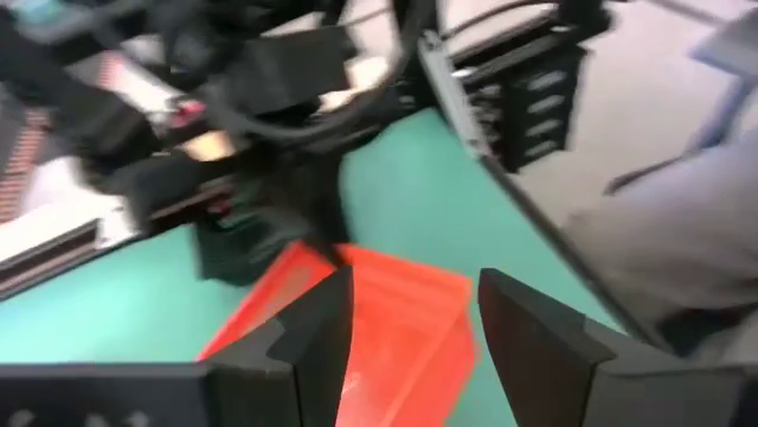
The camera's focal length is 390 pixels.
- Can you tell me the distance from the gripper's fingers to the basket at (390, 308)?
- 0.115 m, roughly.
